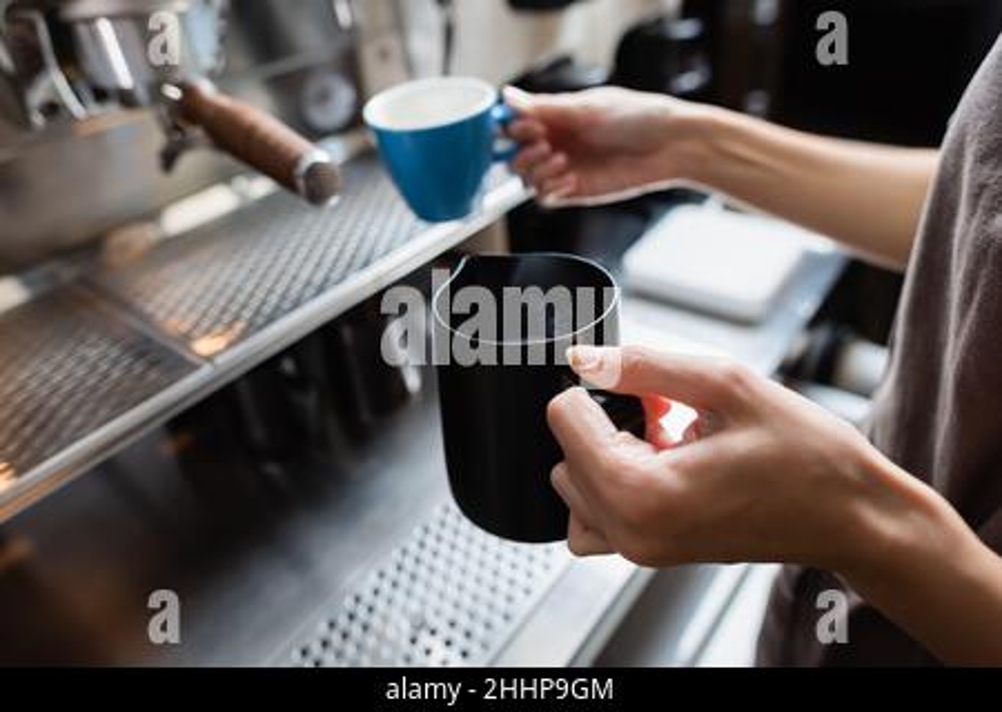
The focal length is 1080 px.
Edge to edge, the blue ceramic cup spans 7.6 cm.
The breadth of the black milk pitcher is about 9.0 cm.
